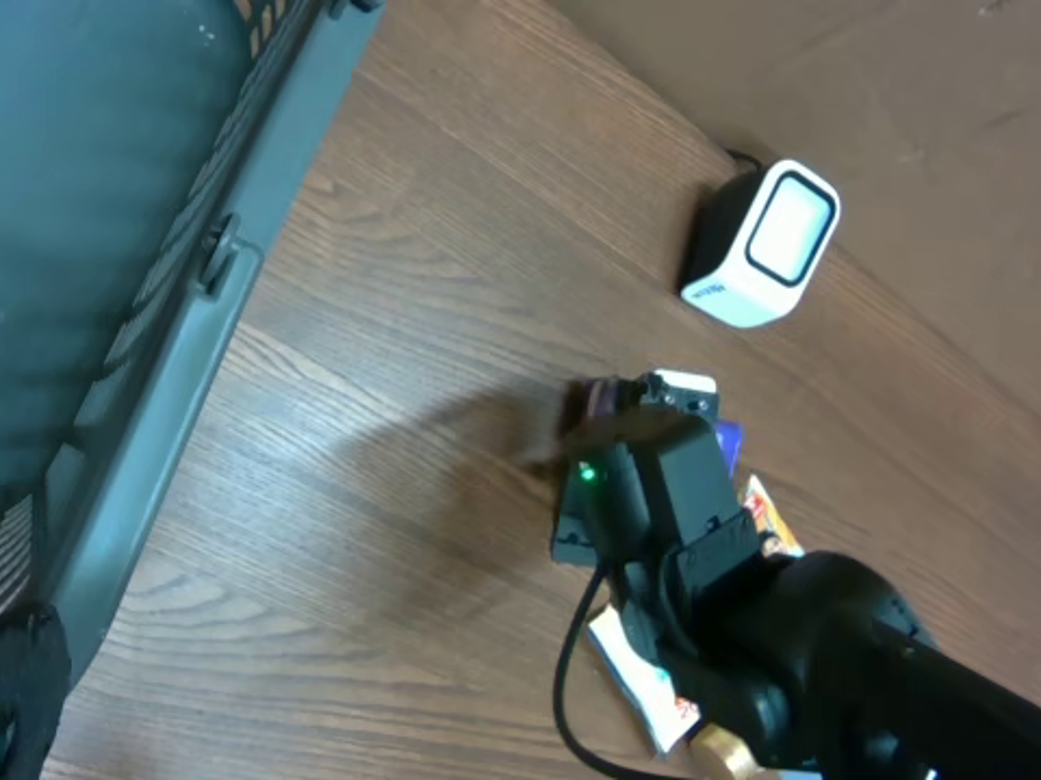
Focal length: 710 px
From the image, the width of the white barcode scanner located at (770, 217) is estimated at 11cm.
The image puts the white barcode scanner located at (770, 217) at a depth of 57cm.
